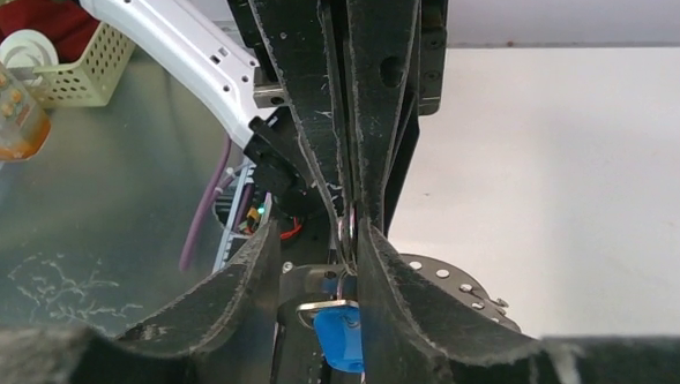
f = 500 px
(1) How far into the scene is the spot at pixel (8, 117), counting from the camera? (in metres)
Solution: I'd estimate 0.580 metres.
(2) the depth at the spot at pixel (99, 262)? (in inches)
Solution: It's roughly 21.1 inches from the lens.
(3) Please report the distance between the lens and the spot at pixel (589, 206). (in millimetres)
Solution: The spot at pixel (589, 206) sits about 513 millimetres away.
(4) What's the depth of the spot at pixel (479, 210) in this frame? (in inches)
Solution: It's roughly 20.7 inches from the lens.
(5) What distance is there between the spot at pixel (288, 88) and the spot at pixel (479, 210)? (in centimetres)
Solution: roughly 40.9 centimetres
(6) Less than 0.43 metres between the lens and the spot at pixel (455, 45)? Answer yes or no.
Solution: No.
